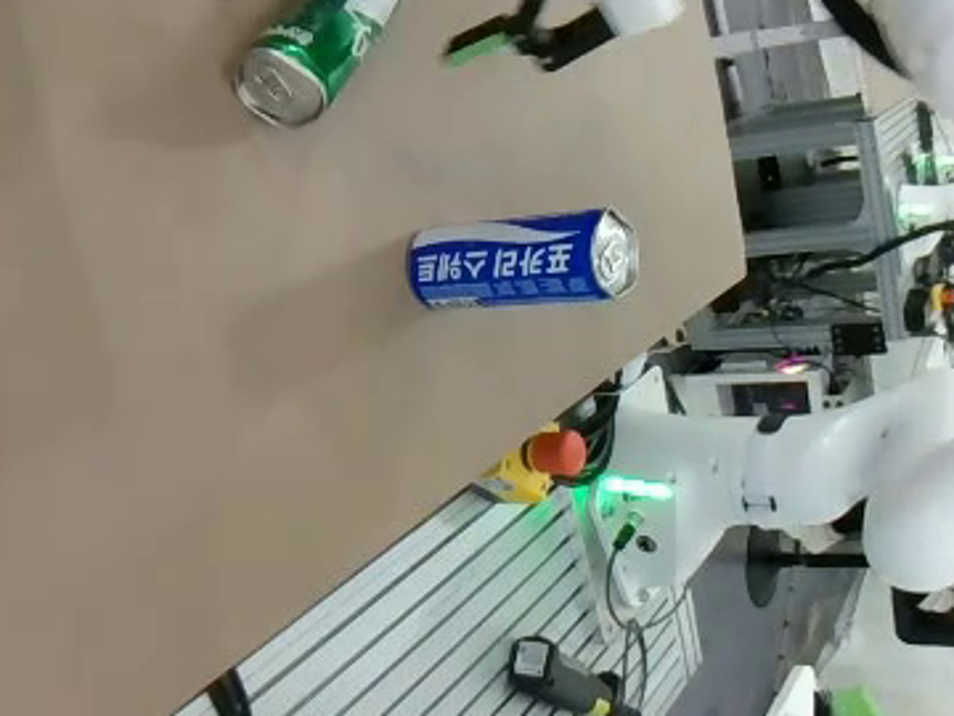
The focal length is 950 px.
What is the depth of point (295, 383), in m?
0.500
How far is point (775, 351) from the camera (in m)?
3.121
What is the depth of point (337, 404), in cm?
52.7
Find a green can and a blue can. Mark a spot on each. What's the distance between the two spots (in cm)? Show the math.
Green can: at (327, 25), depth ≈ 41.5 cm
Blue can: at (518, 261), depth ≈ 53.0 cm
Offset in the image plane ≈ 12.9 cm
Depth offset = 53.0 - 41.5 = 11.5 cm
Straight-line distance = √(offset in the image plane² + depth offset²) = √(12.9² + 11.5²) = 17.3 cm
